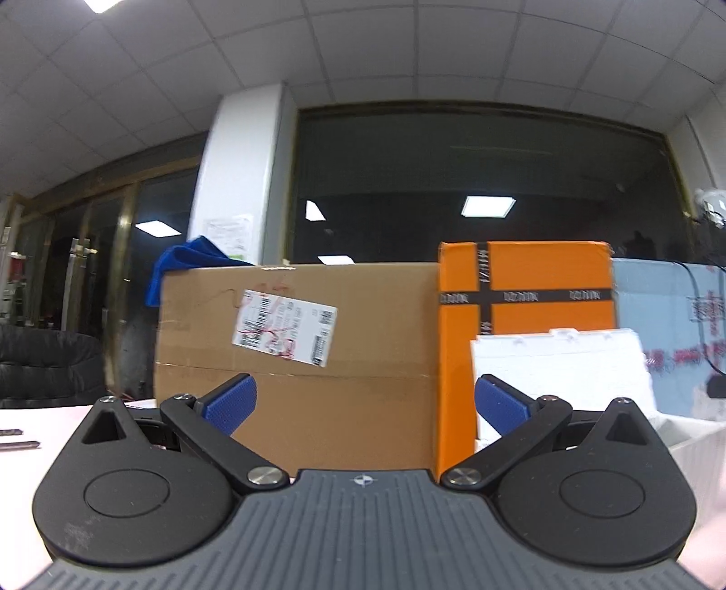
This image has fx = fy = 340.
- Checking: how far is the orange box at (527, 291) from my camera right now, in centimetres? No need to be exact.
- 34 centimetres
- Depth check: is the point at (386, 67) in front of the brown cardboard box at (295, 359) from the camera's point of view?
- no
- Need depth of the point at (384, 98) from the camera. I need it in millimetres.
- 2208 millimetres
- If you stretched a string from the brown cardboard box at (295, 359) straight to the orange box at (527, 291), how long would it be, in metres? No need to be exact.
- 0.29 metres
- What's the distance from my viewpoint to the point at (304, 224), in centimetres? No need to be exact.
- 315 centimetres
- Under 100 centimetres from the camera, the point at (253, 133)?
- no
